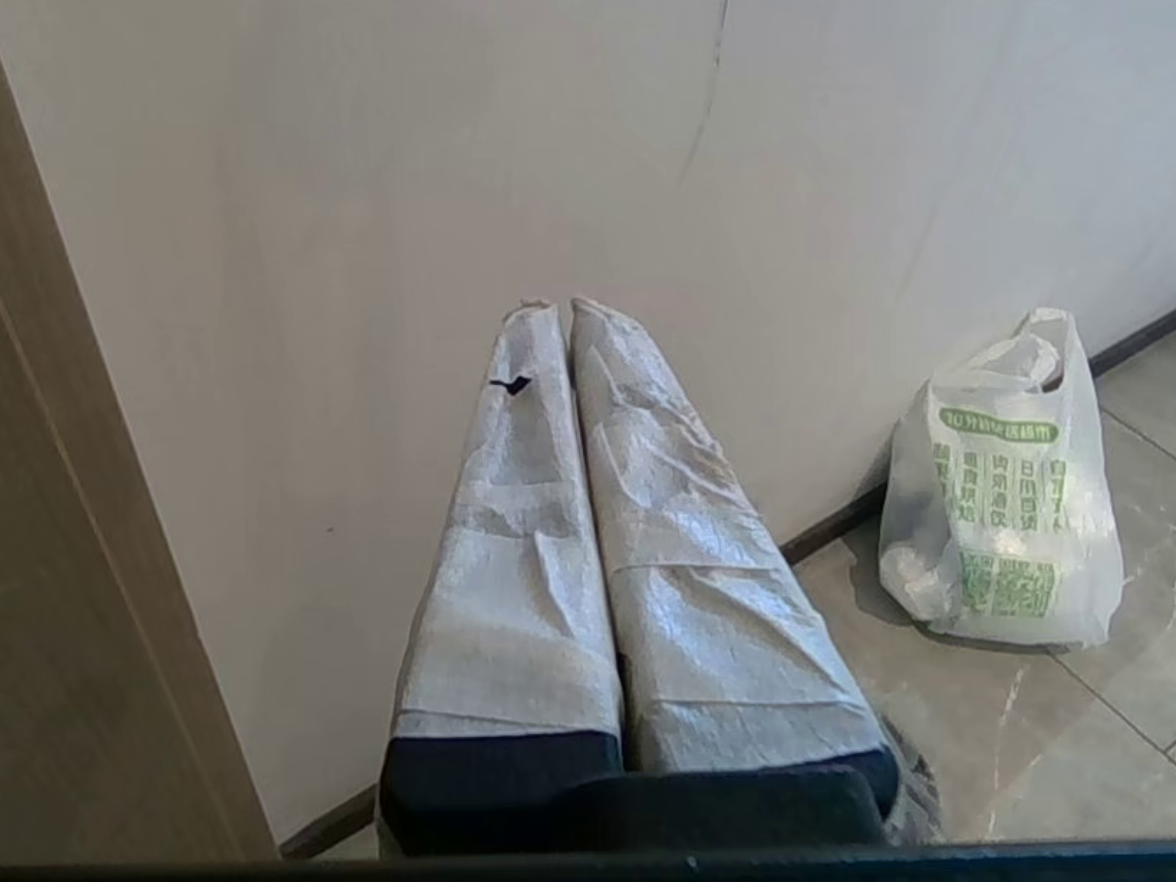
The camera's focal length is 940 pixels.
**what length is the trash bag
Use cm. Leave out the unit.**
31.6

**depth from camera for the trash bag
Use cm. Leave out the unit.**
97.9

